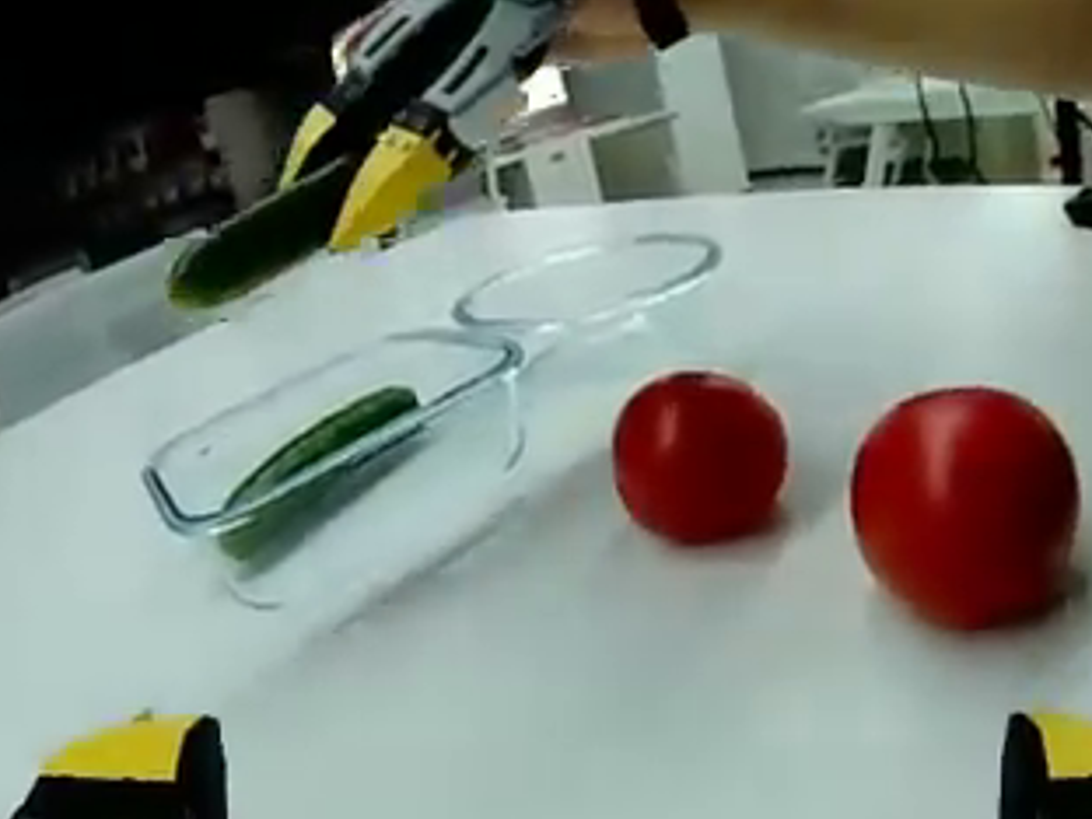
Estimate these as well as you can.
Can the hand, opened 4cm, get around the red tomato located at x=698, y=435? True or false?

False

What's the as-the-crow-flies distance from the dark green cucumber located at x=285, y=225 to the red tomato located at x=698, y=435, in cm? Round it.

18

